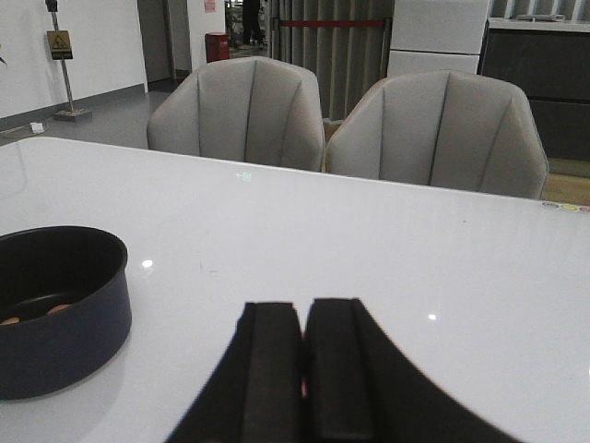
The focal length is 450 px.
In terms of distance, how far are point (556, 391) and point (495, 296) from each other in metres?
0.143

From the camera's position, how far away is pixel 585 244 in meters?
0.654

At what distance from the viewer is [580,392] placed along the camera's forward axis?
16.05 inches

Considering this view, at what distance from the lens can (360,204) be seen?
77.0cm

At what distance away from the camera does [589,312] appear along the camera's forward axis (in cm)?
51.3

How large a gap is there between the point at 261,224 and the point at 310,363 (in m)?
0.601

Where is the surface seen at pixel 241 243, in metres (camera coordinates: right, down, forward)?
(-0.073, 0.046, 0.642)

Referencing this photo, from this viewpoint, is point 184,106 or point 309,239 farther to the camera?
point 184,106

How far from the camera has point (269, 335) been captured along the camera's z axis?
0.318ft

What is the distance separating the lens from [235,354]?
0.091 meters

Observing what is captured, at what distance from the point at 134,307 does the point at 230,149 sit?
807 millimetres

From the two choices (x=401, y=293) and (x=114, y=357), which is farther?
(x=401, y=293)

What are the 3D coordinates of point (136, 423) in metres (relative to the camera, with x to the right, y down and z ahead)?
(-0.126, 0.172, 0.371)

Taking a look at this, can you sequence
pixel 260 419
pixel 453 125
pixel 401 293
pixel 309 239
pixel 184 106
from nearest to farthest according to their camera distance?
pixel 260 419, pixel 401 293, pixel 309 239, pixel 453 125, pixel 184 106

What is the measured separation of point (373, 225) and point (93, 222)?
426 millimetres

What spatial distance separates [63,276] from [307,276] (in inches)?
11.09

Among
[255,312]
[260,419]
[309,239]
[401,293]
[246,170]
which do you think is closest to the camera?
[260,419]

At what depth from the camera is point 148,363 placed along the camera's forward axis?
1.412ft

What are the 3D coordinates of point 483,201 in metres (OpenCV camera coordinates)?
(0.327, -0.016, 0.781)

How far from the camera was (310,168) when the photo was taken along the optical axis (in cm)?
110.3

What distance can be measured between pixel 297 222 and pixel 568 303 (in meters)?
0.367

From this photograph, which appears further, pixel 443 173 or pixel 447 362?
pixel 443 173

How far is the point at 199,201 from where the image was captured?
30.27 inches
